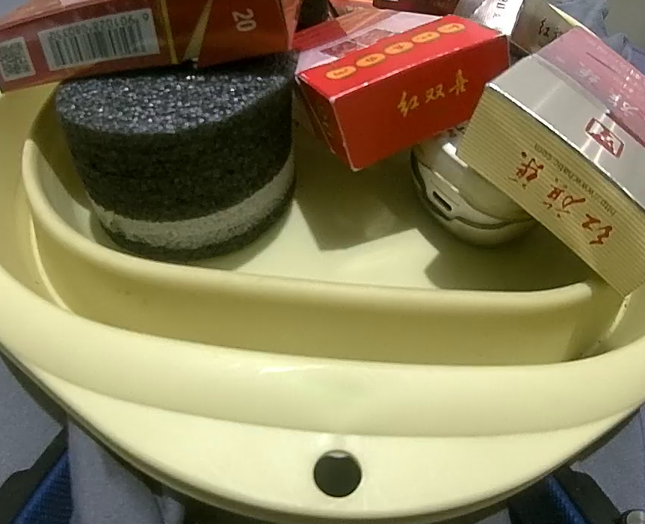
Which is closer to the camera if you compare the point at 333,455 and the point at 118,103? the point at 333,455
Estimate, in the real 3D scene, the distance from the point at 181,181 to the point at 453,252. No need to be exact. Don't use digits. eight centimetres
Say the depth of the point at 453,252. No need to be exact. Don't use digits. thirteen centimetres
What's the spatial distance between the point at 507,305 and the point at 118,103? No need to be exact. Don't use digits. ten centimetres
Is it more than 10 centimetres from the camera to the point at 448,444? Answer yes or no. no
Could you check if the point at 181,181 is closer to the camera than 20 centimetres? Answer yes or no. yes
I need the actual distance from the point at 107,258 to the point at 448,444, not the on-screen one. No need to be exact. Don't use digits. eight centimetres
